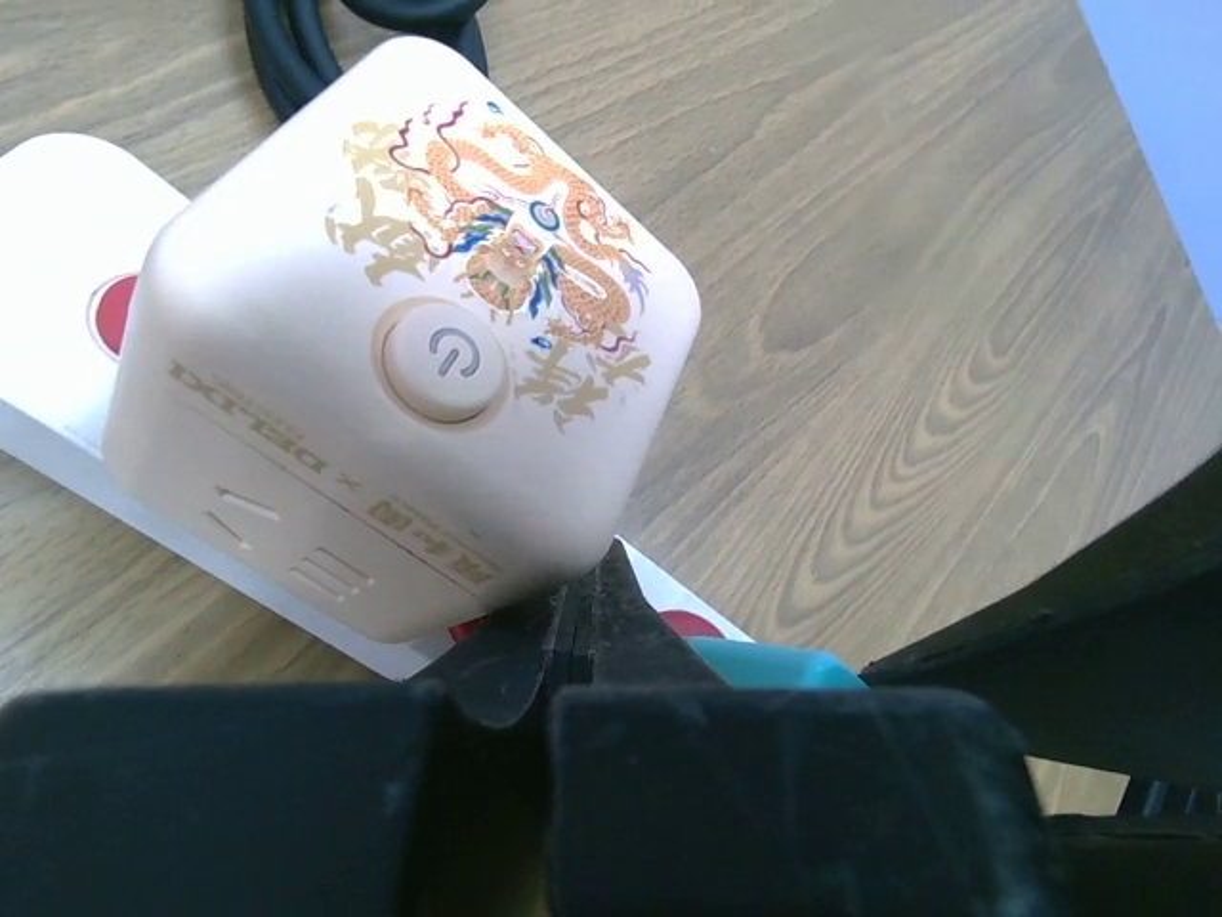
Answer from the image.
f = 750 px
the beige cube adapter est. width (m):
0.056
the beige cube adapter depth (from camera) (m):
0.076
